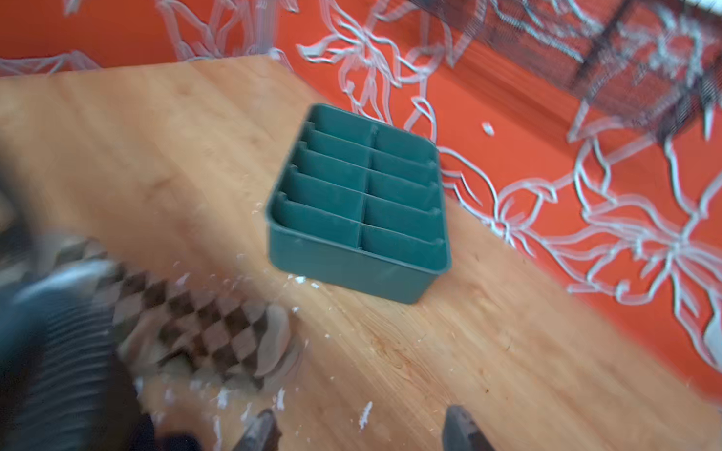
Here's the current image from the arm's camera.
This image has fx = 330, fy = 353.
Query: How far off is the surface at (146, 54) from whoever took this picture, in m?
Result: 0.710
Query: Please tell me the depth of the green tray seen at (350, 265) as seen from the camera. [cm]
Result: 40.2
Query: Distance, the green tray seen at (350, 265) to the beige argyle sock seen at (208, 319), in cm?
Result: 16.7
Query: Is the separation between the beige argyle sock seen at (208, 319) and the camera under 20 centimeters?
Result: nope
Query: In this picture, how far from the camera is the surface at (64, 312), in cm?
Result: 10.6
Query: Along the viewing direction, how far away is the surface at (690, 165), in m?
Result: 0.435
